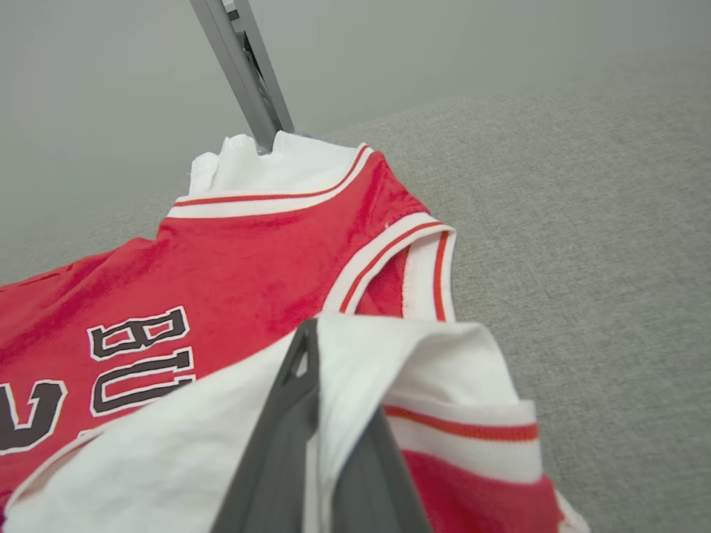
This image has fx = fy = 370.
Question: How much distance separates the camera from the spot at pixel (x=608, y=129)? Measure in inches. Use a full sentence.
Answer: Measured from the camera, the spot at pixel (x=608, y=129) is 9.5 in away.

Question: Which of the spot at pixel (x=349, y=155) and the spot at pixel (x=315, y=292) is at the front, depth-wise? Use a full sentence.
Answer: Of the two, the spot at pixel (x=349, y=155) and the spot at pixel (x=315, y=292), the one nearest the camera is the spot at pixel (x=315, y=292).

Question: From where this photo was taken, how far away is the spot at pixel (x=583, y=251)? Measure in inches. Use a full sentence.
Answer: Looking through the camera, the spot at pixel (x=583, y=251) is about 7.0 in away.

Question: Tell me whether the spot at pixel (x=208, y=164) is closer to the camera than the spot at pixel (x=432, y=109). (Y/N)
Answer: Y

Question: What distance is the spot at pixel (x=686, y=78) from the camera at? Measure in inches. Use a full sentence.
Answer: From the look of it, the spot at pixel (x=686, y=78) is 10.6 in from the camera.

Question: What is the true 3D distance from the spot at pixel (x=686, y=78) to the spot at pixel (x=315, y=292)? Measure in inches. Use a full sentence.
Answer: The distance separating the spot at pixel (x=686, y=78) and the spot at pixel (x=315, y=292) is roughly 12.1 in.

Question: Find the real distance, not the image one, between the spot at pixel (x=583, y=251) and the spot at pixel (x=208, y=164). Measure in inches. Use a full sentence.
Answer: Between the spot at pixel (x=583, y=251) and the spot at pixel (x=208, y=164), the distance is 9.5 in.

